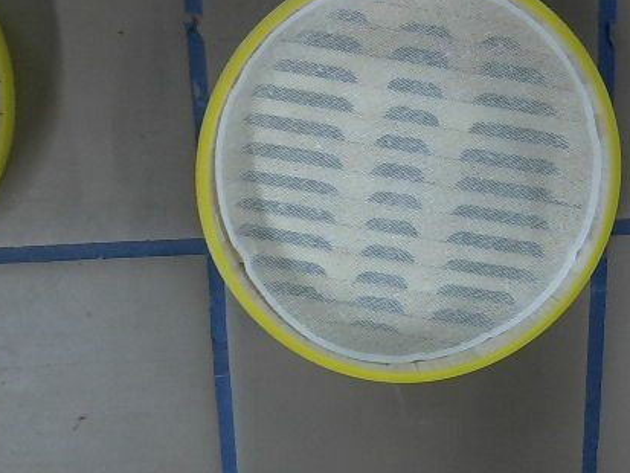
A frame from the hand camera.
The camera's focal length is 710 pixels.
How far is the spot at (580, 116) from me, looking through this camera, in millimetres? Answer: ~384mm
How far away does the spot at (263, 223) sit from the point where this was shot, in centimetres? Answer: ~40.7cm
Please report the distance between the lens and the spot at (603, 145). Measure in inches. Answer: ~14.7in
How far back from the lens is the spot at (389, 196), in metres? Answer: ~0.406m
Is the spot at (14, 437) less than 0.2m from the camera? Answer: nope
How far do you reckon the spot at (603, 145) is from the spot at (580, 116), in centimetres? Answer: ~2.2cm
